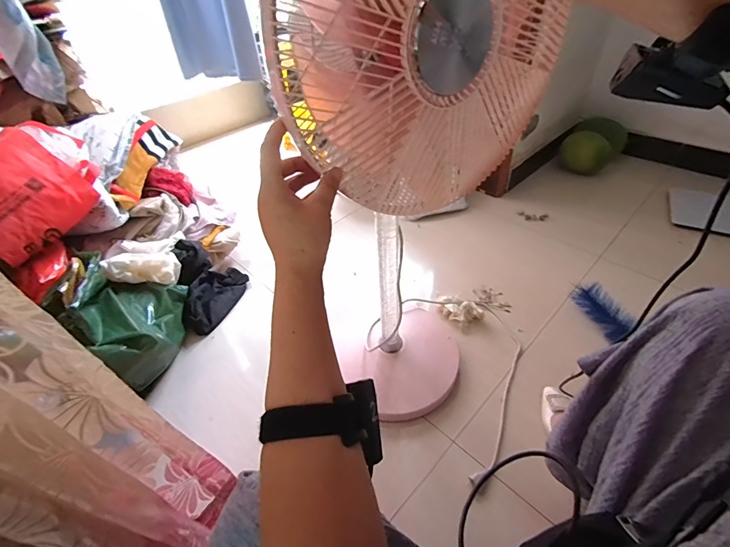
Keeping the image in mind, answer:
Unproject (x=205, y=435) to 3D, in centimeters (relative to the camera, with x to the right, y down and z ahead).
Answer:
(-36.4, 37.2, 84.5)

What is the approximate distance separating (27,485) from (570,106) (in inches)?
75.25

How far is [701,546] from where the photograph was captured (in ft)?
0.72

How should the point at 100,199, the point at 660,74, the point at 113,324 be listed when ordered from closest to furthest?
the point at 660,74
the point at 113,324
the point at 100,199

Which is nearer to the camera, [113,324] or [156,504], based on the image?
[156,504]

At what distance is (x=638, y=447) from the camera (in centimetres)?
42.2

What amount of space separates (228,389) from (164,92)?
4.900ft

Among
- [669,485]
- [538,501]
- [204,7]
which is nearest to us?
[669,485]

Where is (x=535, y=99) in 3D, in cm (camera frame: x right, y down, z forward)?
(21.8, -22.3, 47.3)

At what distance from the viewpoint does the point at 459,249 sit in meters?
1.29

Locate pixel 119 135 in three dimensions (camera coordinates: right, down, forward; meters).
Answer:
(-0.787, -0.443, 1.183)

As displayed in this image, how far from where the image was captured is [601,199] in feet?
5.18

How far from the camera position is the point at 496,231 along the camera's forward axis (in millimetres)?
1400

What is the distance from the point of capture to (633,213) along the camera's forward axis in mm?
1466

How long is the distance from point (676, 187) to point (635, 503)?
1658 mm

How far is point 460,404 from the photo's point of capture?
882 millimetres

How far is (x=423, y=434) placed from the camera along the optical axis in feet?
2.69

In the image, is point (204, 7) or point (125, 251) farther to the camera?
point (204, 7)

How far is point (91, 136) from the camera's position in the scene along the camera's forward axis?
1194 mm

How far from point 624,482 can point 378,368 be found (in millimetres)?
569

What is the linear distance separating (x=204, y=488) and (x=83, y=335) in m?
0.47

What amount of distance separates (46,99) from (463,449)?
5.420 ft

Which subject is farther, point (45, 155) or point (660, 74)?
point (45, 155)
